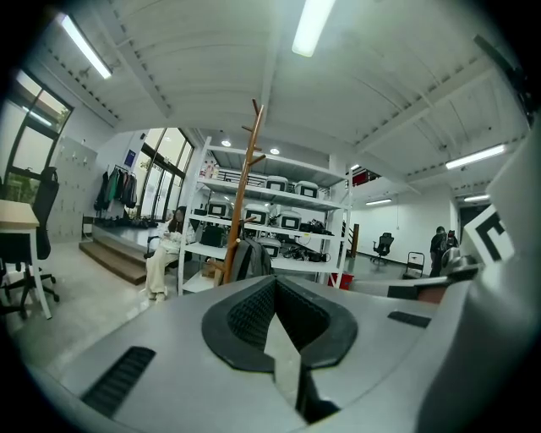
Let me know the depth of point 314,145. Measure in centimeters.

roughly 214.6 centimeters

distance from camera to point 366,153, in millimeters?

roughly 2219 millimeters

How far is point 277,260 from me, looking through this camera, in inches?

roughly 58.4 inches

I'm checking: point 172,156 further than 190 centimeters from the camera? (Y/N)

Y

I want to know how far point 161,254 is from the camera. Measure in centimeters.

roughly 107.3 centimeters

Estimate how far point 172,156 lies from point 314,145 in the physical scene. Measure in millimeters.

roughly 6133 millimeters

